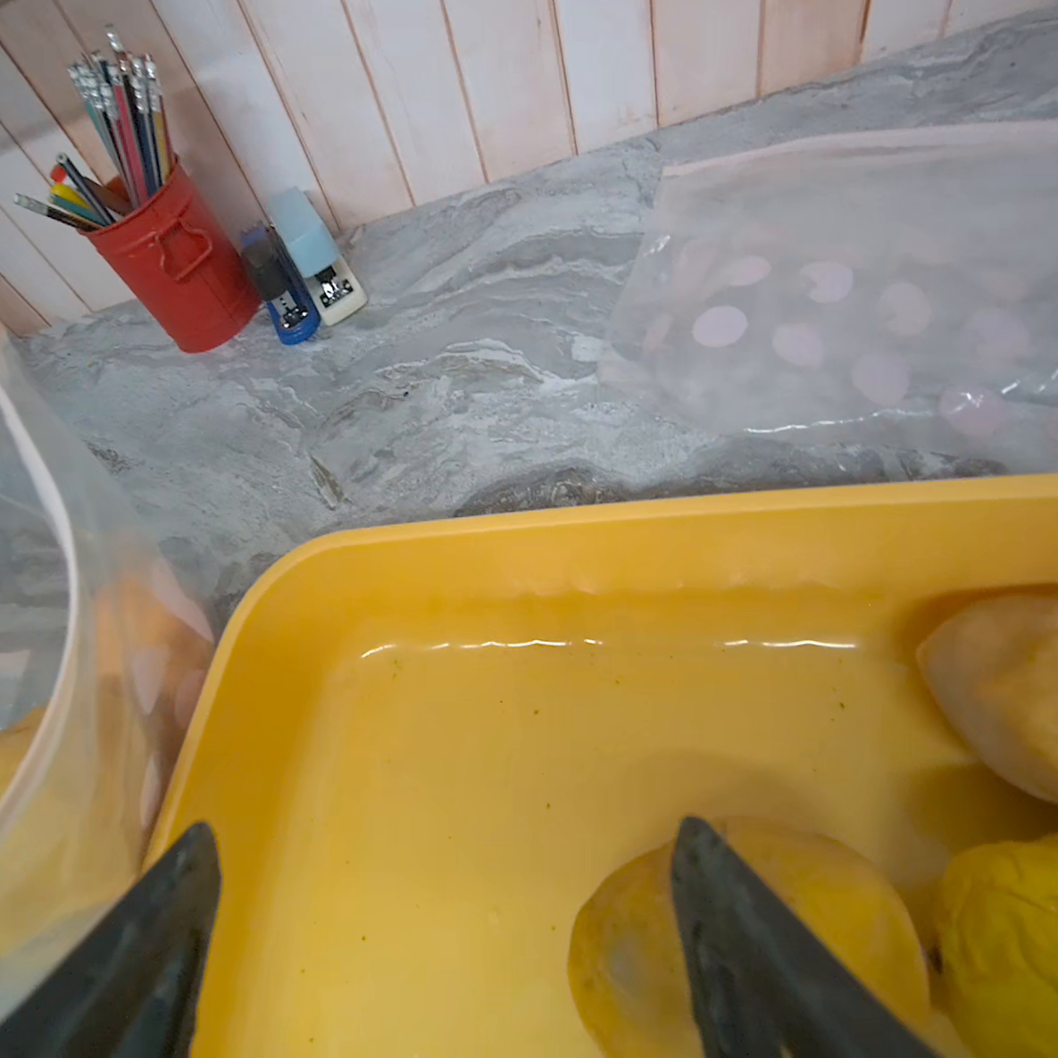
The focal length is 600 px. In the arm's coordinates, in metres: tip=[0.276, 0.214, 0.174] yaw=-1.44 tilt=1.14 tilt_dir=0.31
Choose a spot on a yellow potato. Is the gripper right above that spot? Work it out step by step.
Yellow potato: at (629, 952)
Going straight down, the gripper lands at: (587, 923)
Offset right in the image ≈ 0.012 m
Offset up in the image ≈ -0.007 m
Image right, in the arm's axes = (cos(yaw), sin(yaw)) = (cos(-1.44), sin(-1.44)) = (0.130, -0.991)
Image up, in the arm's axes = (-sin(yaw), cos(yaw)) = (0.991, 0.130)
Move = offset right * image right + offset up * image up = 0.012 * (0.130, -0.991) + (-0.007) * (0.991, 0.130) = (-0.005, -0.013) m
Target = tip + move = (0.276, 0.214) + (-0.005, -0.013) = (0.271, 0.201) m
Distance to move = sqrt((-0.005)^2 + (-0.013)^2) = 0.014 m
Lined up (within 0.02 m)? 0.014 < 0.02, so yes
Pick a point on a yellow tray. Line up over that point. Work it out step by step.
Yellow tray: at (739, 534)
Going straight down, the gripper lands at: (587, 923)
Offset right in the image ≈ 0.071 m
Offset up in the image ≈ 0.112 m
Image right, in the arm's axes = (cos(yaw), sin(yaw)) = (cos(-1.44), sin(-1.44)) = (0.130, -0.991)
Image up, in the arm's axes = (-sin(yaw), cos(yaw)) = (0.991, 0.130)
Move = offset right * image right + offset up * image up = 0.071 * (0.130, -0.991) + 0.112 * (0.991, 0.130) = (0.120, -0.056) m
Target = tip + move = (0.276, 0.214) + (0.120, -0.056) = (0.396, 0.158) m
Distance to move = sqrt(0.120^2 + (-0.056)^2) = 0.132 m
Lined up to begin with (within 0.02 m)? 0.132 >= 0.02, so no
